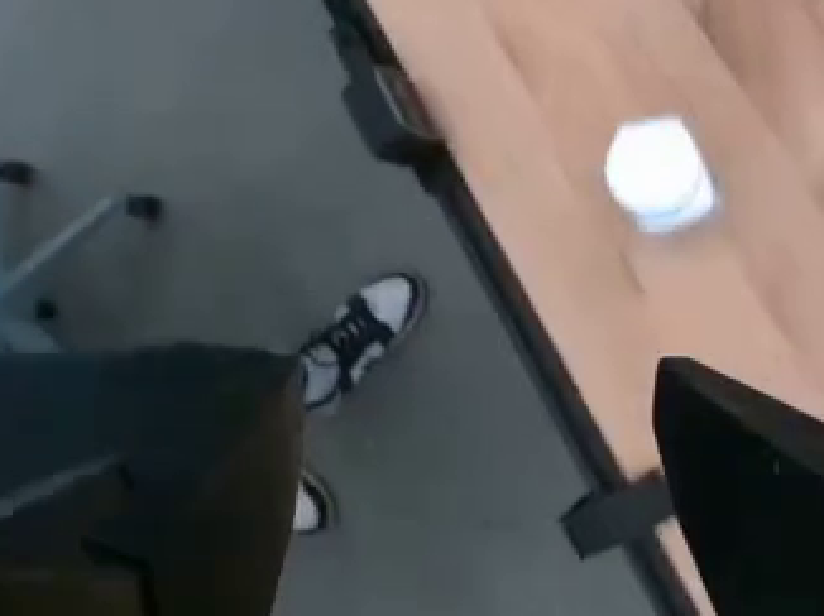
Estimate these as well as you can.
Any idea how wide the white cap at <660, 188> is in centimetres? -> 3.9 centimeters.
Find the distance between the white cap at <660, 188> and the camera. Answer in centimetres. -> 34.3 centimeters.
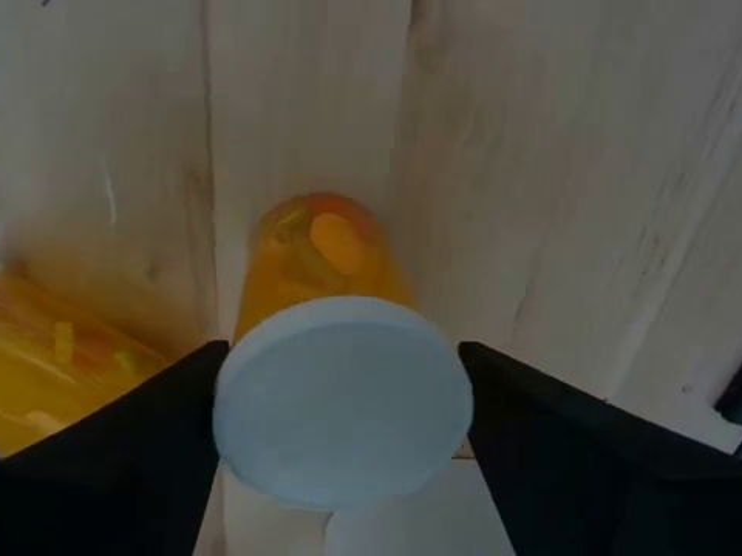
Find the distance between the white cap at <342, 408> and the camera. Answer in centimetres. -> 8.4 centimeters.
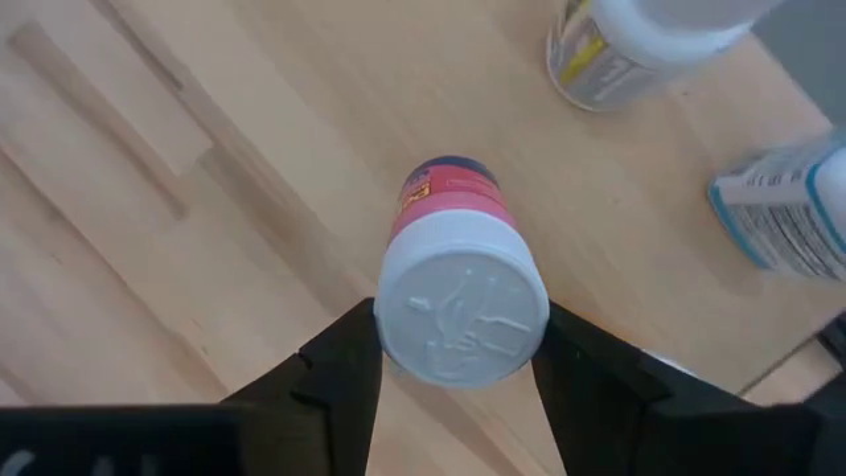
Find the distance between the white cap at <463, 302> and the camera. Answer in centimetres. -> 8.8 centimeters.
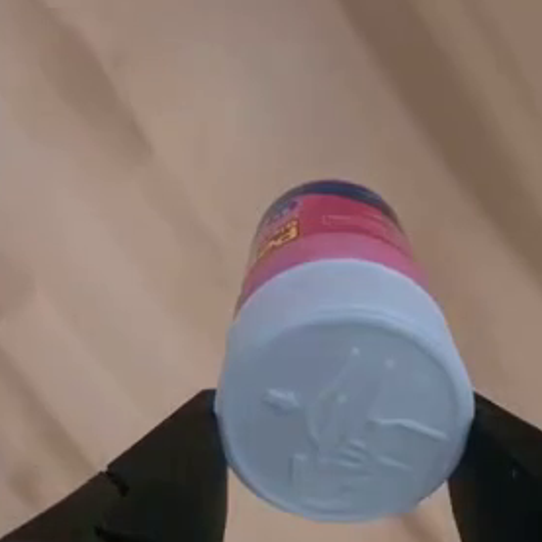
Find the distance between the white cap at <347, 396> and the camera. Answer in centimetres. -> 8.8 centimeters.
